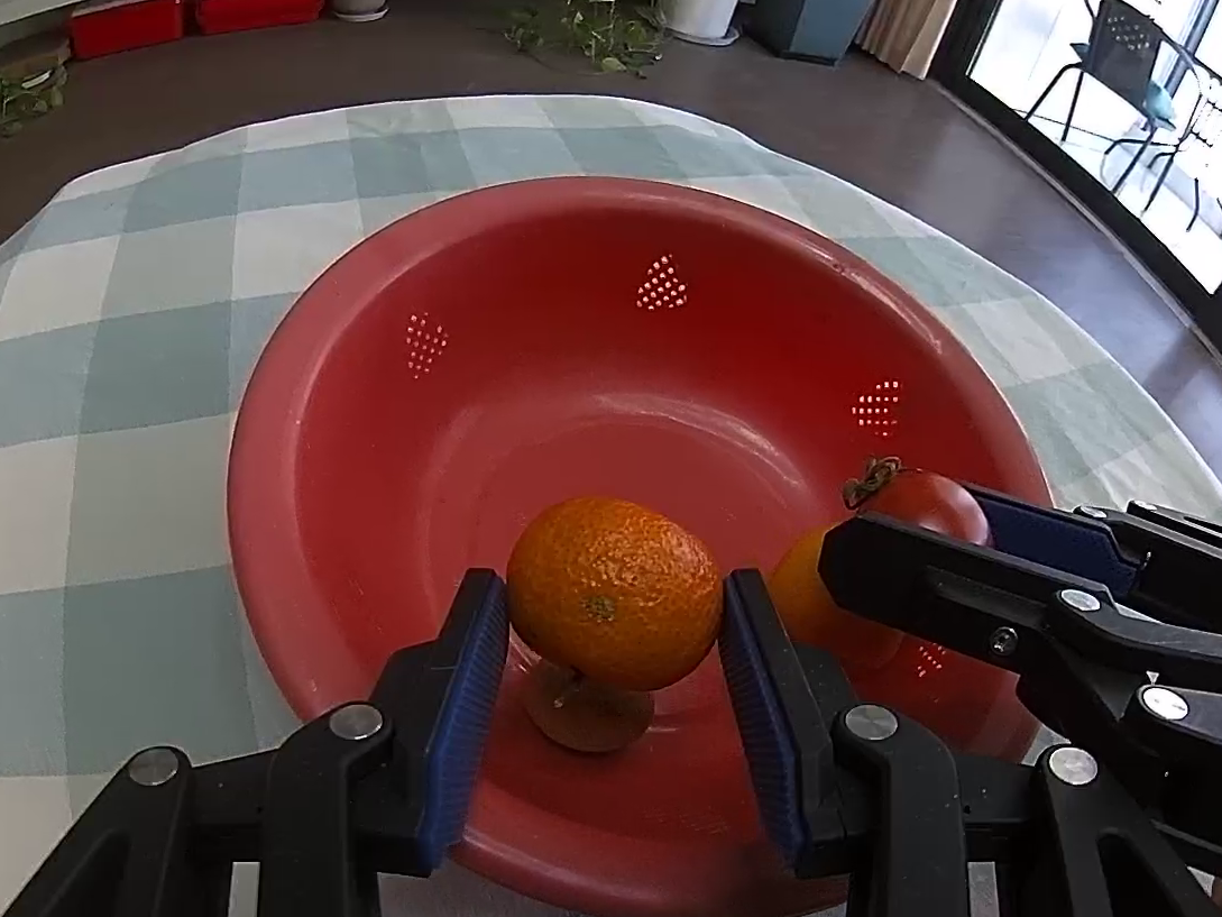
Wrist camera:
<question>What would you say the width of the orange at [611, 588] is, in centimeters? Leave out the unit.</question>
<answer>3.6</answer>
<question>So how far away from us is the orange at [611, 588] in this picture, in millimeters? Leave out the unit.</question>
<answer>106</answer>
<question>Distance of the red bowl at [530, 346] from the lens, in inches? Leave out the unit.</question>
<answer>8.2</answer>
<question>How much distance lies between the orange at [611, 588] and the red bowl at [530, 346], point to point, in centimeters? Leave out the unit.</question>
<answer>11.7</answer>
